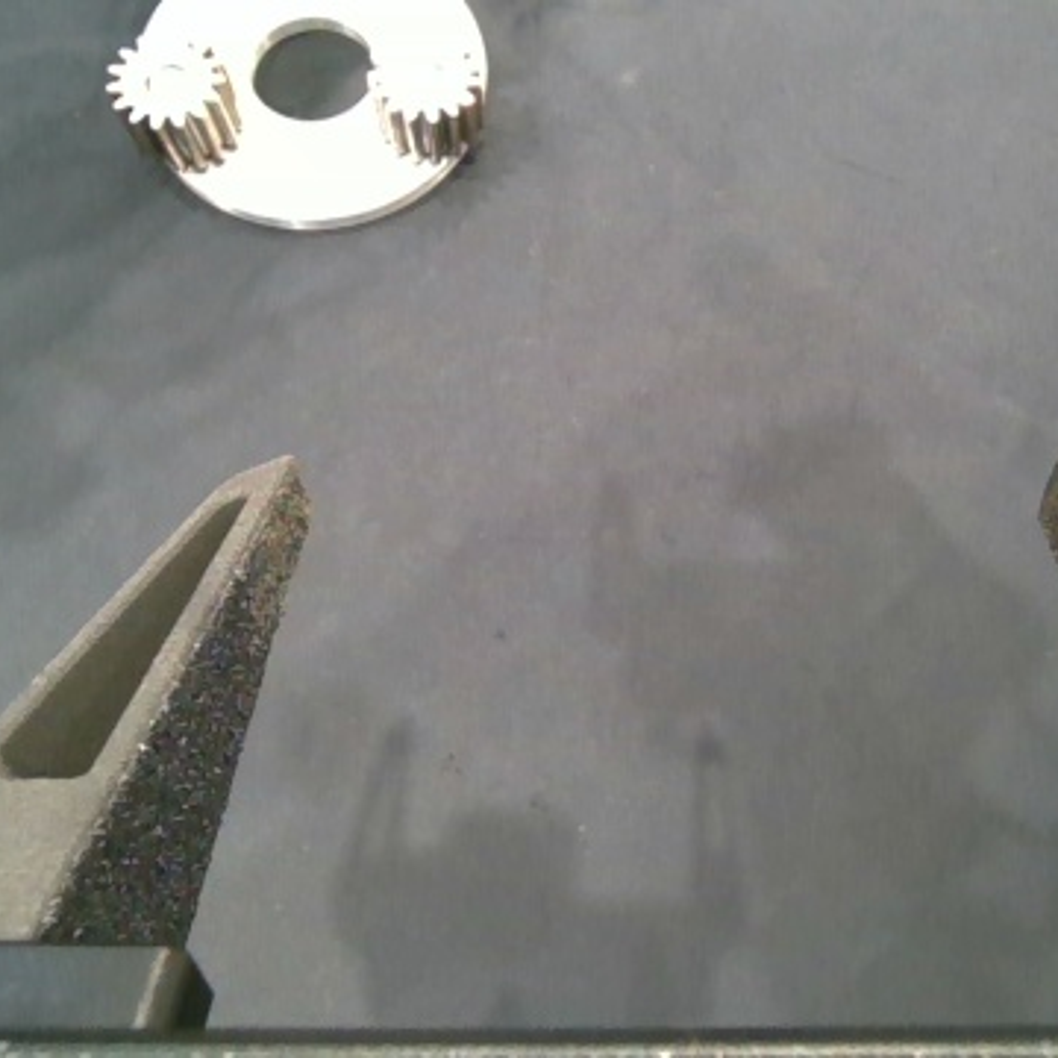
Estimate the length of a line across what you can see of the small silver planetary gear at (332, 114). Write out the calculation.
True size ≈ 13.5 cm
Endpoints: (121, 114), (483, 114)
Size in pixels = 483 − 121 = 362 px
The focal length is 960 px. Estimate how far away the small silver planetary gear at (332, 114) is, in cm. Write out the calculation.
Distance = focal length × true size / size in pixels = 960 × 13.5 / 362 = 35.8 cm
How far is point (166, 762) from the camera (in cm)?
8.4
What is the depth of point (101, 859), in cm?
7.4
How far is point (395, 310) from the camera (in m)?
0.36
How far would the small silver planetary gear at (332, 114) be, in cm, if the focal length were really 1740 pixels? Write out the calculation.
Distance = focal length × true size / size in pixels = 1740 × 13.5 / 362 = 64.9 cm
